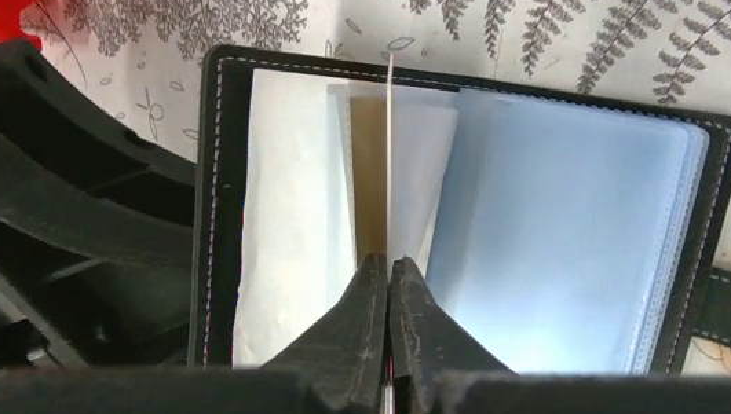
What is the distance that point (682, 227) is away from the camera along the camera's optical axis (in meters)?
0.161

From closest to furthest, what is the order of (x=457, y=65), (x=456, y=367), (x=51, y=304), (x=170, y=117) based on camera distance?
(x=456, y=367) < (x=51, y=304) < (x=457, y=65) < (x=170, y=117)

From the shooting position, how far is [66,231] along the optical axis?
0.133 metres

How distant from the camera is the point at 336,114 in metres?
0.156

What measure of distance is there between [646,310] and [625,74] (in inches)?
2.68

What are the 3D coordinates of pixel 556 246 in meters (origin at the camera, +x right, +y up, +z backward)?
(0.057, -0.012, -0.175)

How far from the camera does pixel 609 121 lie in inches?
6.44

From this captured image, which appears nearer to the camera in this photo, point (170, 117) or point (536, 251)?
point (536, 251)

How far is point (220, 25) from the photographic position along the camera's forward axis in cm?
22.0

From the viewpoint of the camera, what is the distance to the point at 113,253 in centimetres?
14.0

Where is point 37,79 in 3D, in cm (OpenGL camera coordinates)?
(-8.7, 3.4, -16.1)

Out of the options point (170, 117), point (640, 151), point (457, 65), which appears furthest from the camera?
point (170, 117)

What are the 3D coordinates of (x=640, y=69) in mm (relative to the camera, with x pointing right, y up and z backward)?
(77, 38, -162)

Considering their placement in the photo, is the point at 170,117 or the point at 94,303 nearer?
the point at 94,303

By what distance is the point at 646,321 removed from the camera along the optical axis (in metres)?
0.170

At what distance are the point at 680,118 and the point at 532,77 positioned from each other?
43 millimetres

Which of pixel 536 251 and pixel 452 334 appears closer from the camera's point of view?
pixel 452 334

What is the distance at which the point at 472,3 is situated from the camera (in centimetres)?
17.9

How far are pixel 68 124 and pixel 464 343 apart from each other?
0.416 feet

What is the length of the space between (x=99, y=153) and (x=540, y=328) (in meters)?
0.138

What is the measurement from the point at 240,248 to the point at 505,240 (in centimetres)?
7.8

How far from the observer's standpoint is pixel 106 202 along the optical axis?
148mm

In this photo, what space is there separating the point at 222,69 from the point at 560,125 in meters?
0.095
